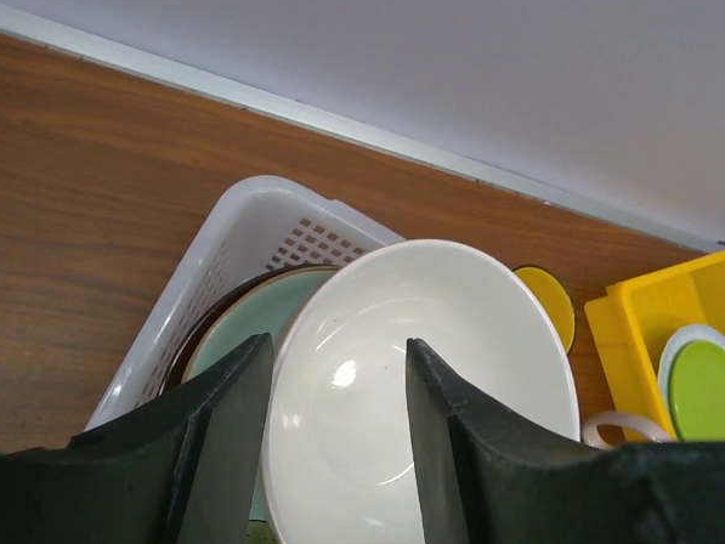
closest to lens, pixel (202, 519) or pixel (210, 112): Pixel (202, 519).
farther from camera (pixel (714, 216) vs pixel (559, 37)): Pixel (714, 216).
nearer to lens (pixel (182, 420) / pixel (394, 57)): Pixel (182, 420).
distance pixel (714, 216) to pixel (239, 335): 66.5 cm.
pixel (239, 335) observed depth: 26.2 cm.
